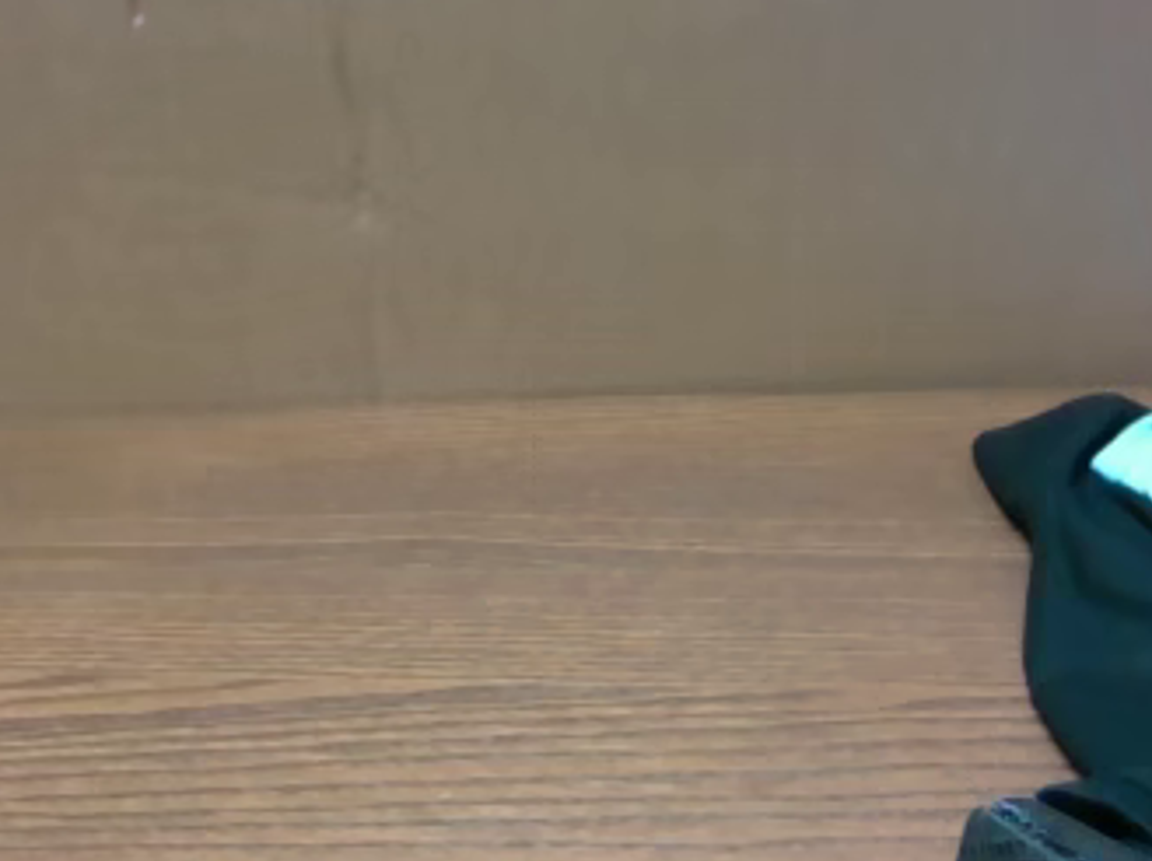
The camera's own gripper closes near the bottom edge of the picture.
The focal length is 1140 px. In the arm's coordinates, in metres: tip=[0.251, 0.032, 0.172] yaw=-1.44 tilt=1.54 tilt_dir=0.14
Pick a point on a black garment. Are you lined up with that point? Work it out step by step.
Black garment: pixel (1150, 621)
Spot straight below the gripper: below the picture
Gap right in the picture: about 0.235 m
Gap up in the picture: about 0.254 m
Picture right, in the arm's axes = (cos(yaw), sin(yaw)) = (cos(-1.44), sin(-1.44)) = (0.130, -0.991)
Picture up, in the arm's axes = (-sin(yaw), cos(yaw)) = (0.991, 0.130)
Move = gap right * picture right + gap up * picture up = 0.235 * (0.130, -0.991) + 0.254 * (0.991, 0.130) = (0.282, -0.200) m
Target = tip + move = (0.251, 0.032) + (0.282, -0.200) = (0.533, -0.168) m
Distance to move = sqrt(0.282^2 + (-0.200)^2) = 0.346 m
Lined up (within 0.02 m)? 0.346 >= 0.02, so no
